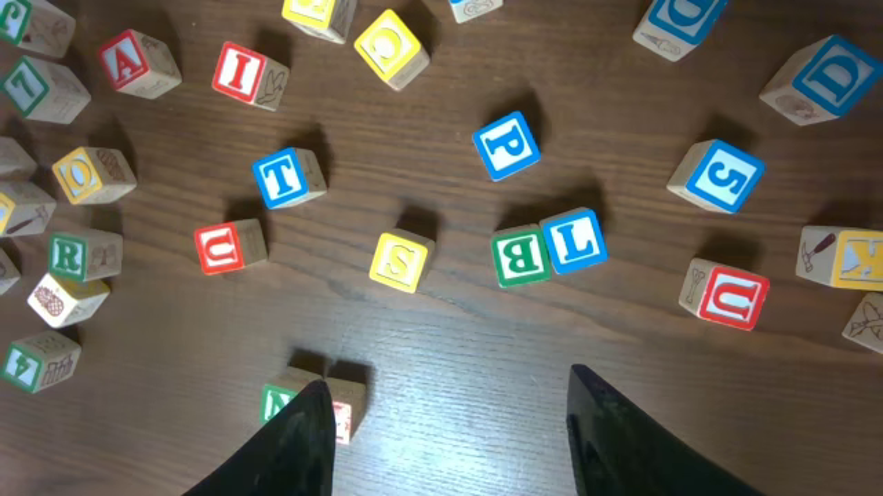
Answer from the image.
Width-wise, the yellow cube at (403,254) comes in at three centimetres.
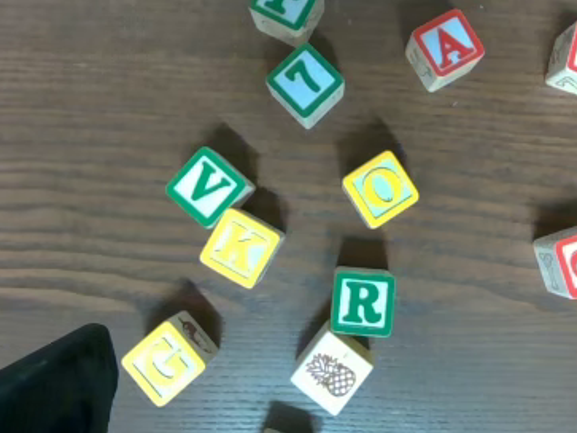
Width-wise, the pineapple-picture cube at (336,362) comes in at three centimetres.
